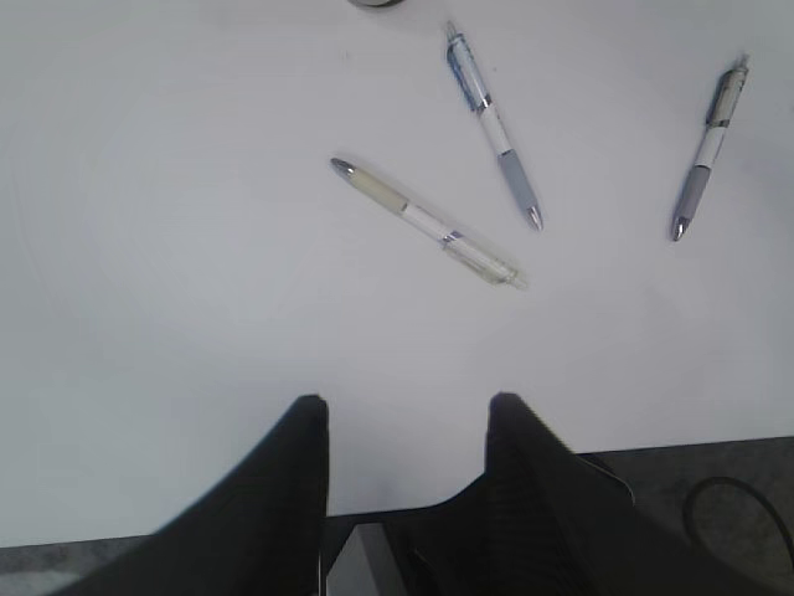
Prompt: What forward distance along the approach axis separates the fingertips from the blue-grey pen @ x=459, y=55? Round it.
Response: 0.32 m.

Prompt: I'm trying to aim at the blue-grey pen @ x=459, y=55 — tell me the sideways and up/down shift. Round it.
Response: Right: 0.04 m; up: 0.07 m.

